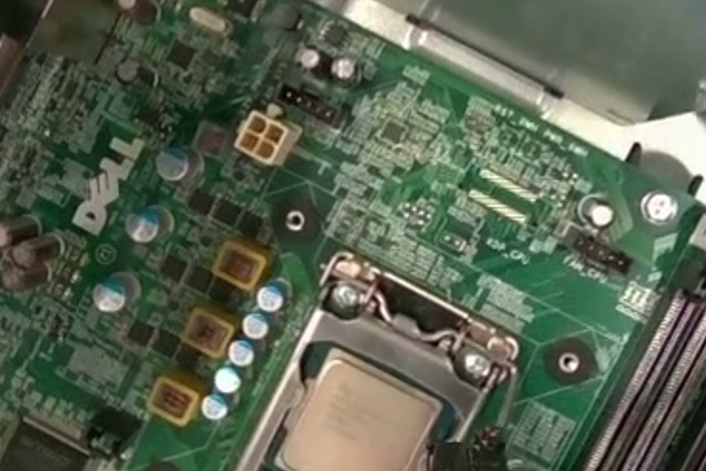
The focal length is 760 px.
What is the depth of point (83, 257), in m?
0.190
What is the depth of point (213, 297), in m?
0.188
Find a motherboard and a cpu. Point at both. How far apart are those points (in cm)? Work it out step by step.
Motherboard: pixel (385, 148), depth ~ 18.7 cm
Cpu: pixel (358, 422), depth ~ 18.1 cm
Offset across the image ~ 6.6 cm
Depth offset = 18.7 - 18.1 = 0.6 cm
Distance = sqrt(offset across the image**2 + depth offset**2) = sqrt(6.6**2 + 0.6**2) = 6.6 cm
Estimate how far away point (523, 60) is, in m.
0.174
